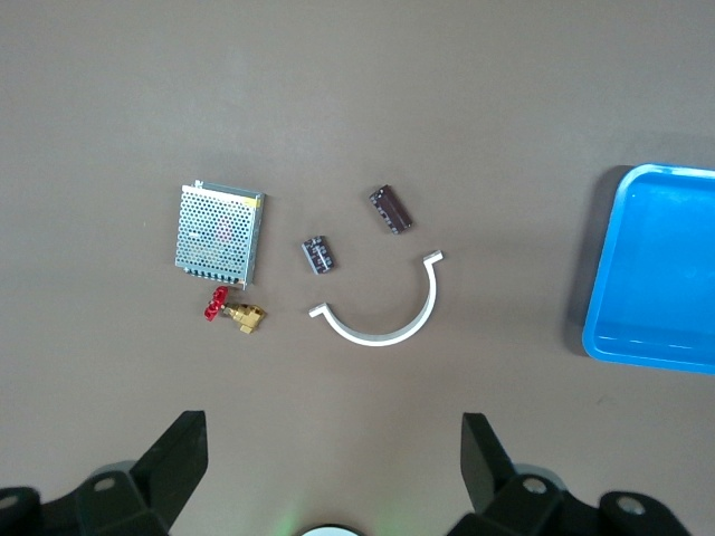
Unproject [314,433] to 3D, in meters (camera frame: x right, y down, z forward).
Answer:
(-0.072, 0.249, 0.667)

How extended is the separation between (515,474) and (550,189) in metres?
0.527

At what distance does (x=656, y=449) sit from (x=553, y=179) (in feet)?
1.439

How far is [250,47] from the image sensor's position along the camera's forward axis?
1.810 ft

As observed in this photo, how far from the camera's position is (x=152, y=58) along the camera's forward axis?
0.561 metres

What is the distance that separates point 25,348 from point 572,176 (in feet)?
2.743

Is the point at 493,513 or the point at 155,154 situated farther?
the point at 155,154

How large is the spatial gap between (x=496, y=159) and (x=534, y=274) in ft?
0.544

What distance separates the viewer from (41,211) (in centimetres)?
61.2

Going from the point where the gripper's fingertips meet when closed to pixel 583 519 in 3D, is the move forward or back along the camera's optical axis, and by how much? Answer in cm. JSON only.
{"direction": "back", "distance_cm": 6.5}

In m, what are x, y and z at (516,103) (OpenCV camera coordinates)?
(0.199, -0.216, 0.549)

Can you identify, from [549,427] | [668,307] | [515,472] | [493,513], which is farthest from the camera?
[549,427]

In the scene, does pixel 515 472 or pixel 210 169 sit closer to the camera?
pixel 515 472

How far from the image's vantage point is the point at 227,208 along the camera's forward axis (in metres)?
0.561

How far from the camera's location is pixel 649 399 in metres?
0.626

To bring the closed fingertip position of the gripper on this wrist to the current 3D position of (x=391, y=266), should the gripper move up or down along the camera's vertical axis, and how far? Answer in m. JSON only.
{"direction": "up", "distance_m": 0.071}

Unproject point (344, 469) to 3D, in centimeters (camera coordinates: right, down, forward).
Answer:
(-2.6, 30.9, 67.8)

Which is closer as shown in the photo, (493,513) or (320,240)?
(493,513)

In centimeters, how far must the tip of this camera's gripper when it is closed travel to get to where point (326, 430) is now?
53.3

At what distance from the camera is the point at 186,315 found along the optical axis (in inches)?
25.02

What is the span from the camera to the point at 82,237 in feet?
2.026

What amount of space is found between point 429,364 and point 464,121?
0.340m

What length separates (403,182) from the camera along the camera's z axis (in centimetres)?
57.8

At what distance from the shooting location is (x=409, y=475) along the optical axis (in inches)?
26.52

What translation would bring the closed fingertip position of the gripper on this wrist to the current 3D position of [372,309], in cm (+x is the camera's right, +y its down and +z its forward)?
(2.7, -0.9, 45.5)

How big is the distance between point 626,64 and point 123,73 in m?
0.644

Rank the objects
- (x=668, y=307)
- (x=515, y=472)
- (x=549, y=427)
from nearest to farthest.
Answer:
(x=515, y=472) → (x=668, y=307) → (x=549, y=427)
